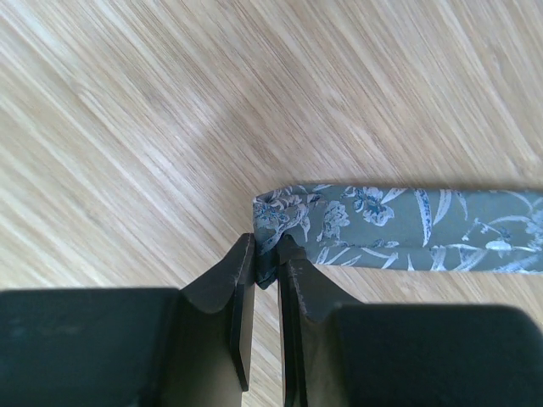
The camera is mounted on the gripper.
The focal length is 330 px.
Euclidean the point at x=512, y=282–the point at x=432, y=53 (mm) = 135
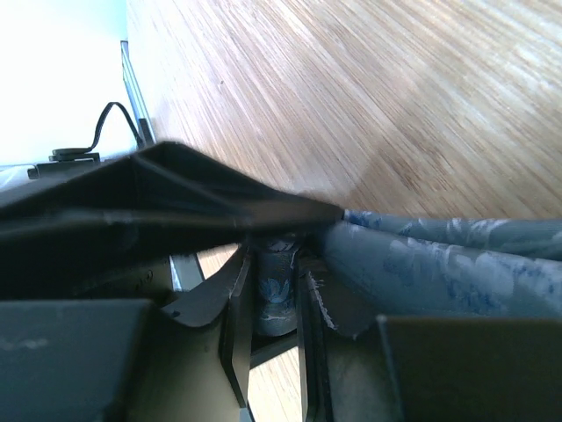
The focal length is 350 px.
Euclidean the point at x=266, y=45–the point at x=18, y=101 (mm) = 675
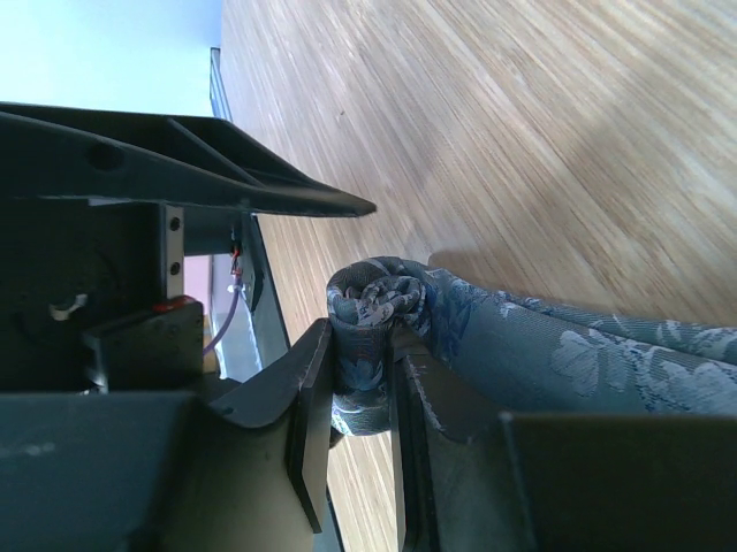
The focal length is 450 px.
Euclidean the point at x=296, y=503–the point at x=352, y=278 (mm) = 81
